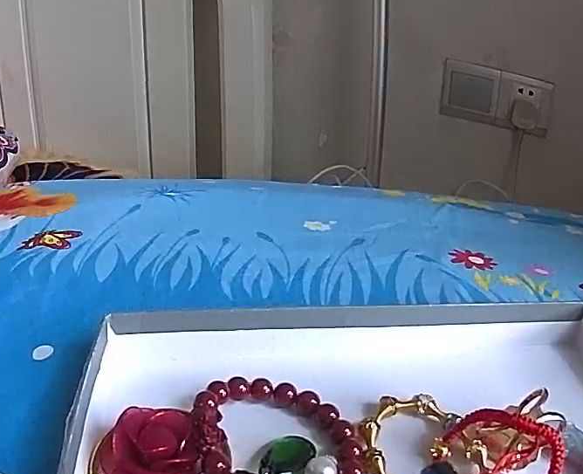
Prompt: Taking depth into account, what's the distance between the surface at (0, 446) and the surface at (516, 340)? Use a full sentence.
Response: As the crow flies, the surface at (0, 446) to the surface at (516, 340) is 28.8 cm.

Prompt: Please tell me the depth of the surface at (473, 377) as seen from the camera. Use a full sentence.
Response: Looking through the camera, the surface at (473, 377) is about 27.7 cm away.

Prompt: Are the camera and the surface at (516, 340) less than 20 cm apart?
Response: no

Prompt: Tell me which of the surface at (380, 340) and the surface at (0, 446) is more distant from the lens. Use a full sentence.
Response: Of the surface at (380, 340) and the surface at (0, 446), the more remote from the camera is the surface at (380, 340).

